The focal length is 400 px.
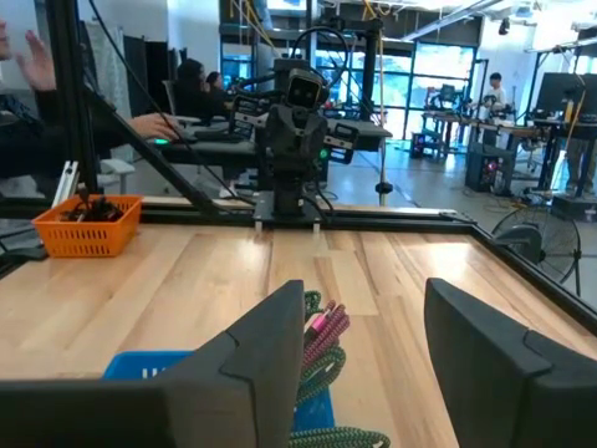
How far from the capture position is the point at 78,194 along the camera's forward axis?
70.2 cm

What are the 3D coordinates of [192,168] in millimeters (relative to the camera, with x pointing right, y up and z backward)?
(-334, 175, -1315)

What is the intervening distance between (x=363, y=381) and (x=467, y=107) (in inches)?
206.40

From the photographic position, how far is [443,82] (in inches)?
196.20

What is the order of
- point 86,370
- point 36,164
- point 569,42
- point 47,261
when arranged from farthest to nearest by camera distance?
1. point 569,42
2. point 36,164
3. point 47,261
4. point 86,370

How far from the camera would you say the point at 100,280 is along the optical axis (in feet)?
1.748

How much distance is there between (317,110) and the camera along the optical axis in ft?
1.978

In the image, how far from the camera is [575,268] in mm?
2269

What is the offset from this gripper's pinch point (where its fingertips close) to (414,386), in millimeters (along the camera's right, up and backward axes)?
(88, -130, -254)

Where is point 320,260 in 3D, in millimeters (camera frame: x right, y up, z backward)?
(35, -57, -628)

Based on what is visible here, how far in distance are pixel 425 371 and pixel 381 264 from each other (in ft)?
0.833

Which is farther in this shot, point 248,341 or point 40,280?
point 40,280

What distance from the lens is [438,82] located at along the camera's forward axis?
498.8cm

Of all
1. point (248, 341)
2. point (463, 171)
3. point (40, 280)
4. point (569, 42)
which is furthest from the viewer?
point (463, 171)

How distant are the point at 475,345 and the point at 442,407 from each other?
0.309m

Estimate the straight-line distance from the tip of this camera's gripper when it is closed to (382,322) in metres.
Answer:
0.374

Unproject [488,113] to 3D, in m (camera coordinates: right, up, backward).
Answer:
(2.362, 1.369, -4.836)

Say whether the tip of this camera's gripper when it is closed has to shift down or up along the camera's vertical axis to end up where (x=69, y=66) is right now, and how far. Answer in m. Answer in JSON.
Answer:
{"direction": "up", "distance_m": 0.266}

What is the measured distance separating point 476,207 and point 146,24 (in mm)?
4131

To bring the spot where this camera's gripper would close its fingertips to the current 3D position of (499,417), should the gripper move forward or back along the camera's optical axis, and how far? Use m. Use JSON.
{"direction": "back", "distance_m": 0.041}

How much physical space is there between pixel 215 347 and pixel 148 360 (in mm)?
262

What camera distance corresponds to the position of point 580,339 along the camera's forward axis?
0.442 metres

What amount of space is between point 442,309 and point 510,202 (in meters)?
5.010

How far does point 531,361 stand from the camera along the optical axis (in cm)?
6.1

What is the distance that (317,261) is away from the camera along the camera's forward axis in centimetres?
62.2

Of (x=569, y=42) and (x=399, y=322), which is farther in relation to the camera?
(x=569, y=42)

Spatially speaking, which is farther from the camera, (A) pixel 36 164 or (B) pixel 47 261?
(A) pixel 36 164
